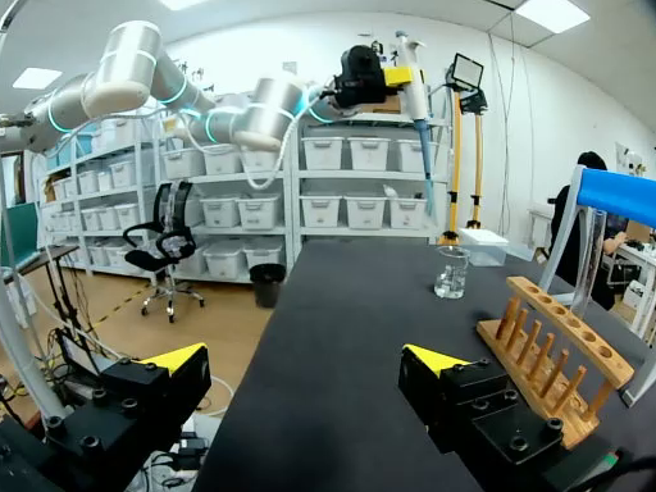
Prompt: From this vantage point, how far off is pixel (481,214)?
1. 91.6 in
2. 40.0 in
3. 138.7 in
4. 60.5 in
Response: 1.

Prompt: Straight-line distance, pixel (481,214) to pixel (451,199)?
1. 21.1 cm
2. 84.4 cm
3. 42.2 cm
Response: 2.

